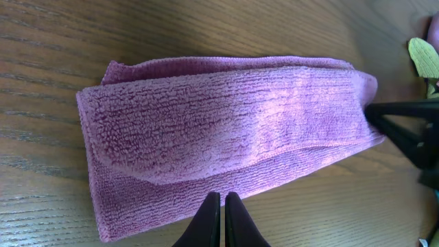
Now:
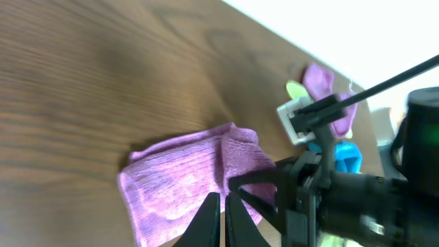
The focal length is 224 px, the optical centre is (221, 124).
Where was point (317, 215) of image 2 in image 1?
moved
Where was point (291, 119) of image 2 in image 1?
moved
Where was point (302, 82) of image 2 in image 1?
[427, 39]
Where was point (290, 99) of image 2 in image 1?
[411, 62]
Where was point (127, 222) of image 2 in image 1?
hidden
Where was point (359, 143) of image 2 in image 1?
out of view
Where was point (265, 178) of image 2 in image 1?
moved
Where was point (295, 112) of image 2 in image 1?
moved
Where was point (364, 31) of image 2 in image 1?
out of view
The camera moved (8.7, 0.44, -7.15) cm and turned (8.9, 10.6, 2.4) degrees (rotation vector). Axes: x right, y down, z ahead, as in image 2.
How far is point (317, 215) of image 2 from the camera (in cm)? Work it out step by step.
Match in image 1: it moved, so can't triangulate
Depth by eye ≈ 18.3 cm
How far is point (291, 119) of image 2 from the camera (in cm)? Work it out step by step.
Match in image 1: it moved, so can't triangulate
Depth by eye ≈ 18.8 cm
